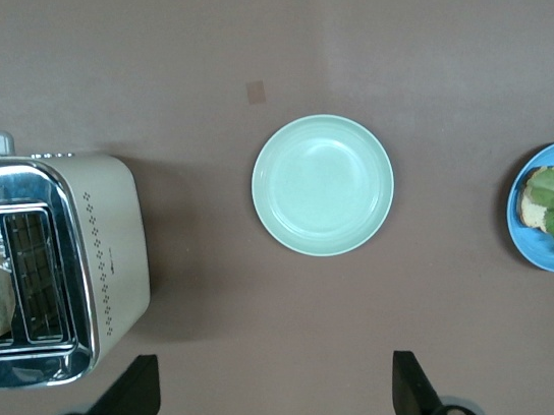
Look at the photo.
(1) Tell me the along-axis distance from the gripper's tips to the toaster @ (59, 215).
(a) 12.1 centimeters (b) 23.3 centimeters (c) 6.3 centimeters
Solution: (b)
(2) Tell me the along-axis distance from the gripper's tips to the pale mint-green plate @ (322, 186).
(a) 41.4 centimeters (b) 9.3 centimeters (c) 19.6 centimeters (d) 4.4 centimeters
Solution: (a)
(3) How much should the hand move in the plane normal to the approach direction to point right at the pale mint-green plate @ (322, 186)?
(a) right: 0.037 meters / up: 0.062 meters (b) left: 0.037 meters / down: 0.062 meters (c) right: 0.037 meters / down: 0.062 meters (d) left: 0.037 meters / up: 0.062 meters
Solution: (a)
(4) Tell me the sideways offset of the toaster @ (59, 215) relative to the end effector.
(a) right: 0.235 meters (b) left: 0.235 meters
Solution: (b)
